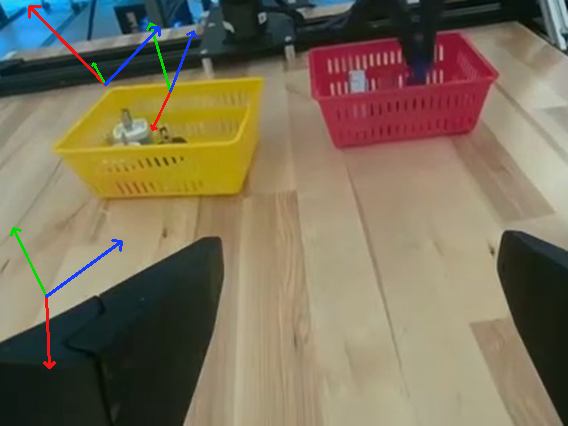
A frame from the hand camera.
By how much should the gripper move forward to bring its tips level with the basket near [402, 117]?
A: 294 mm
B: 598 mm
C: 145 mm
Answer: A: 294 mm
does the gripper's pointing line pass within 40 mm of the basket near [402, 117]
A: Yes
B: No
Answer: B: No
